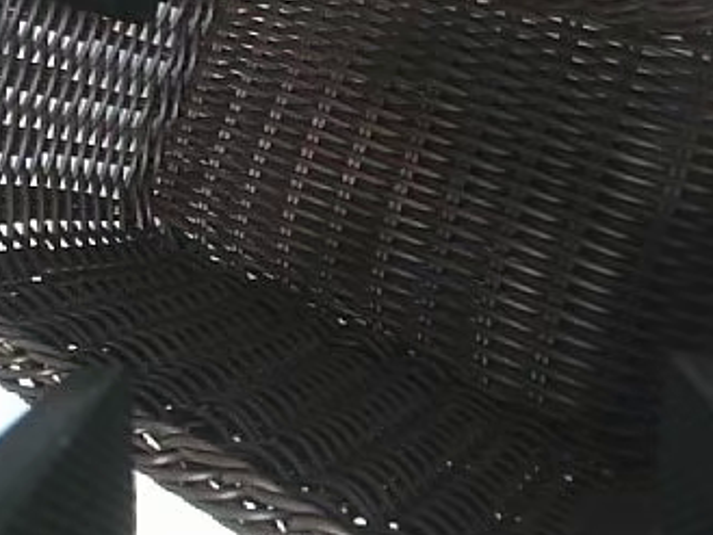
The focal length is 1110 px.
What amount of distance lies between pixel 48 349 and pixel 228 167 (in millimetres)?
107

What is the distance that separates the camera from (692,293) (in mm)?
305

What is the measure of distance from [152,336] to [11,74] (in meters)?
0.106

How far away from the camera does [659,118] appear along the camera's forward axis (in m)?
0.316

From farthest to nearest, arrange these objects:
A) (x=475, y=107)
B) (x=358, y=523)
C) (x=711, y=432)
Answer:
(x=475, y=107) → (x=358, y=523) → (x=711, y=432)

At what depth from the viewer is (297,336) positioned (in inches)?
13.78

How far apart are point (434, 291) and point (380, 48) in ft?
0.286

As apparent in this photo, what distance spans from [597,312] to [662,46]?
79mm

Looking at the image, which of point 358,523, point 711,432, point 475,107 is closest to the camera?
point 711,432

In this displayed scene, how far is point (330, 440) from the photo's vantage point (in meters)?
0.292

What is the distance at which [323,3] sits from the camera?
0.387 metres

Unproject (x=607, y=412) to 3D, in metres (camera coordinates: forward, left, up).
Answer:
(0.309, -0.069, -0.039)

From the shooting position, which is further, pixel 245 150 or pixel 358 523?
pixel 245 150

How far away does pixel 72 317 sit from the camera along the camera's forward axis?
1.103 feet

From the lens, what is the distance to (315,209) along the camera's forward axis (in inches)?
14.67

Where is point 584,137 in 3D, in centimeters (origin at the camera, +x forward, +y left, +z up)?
(32.6, -6.7, 3.8)

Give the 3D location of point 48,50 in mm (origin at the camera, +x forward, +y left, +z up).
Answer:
(370, 103, 73)

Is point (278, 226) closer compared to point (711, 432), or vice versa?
point (711, 432)

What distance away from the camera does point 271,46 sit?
395mm

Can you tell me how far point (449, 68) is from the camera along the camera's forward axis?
35.4 centimetres

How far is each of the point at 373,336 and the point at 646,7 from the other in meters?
0.130

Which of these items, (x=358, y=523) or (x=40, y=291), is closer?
(x=358, y=523)

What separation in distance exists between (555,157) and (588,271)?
36mm
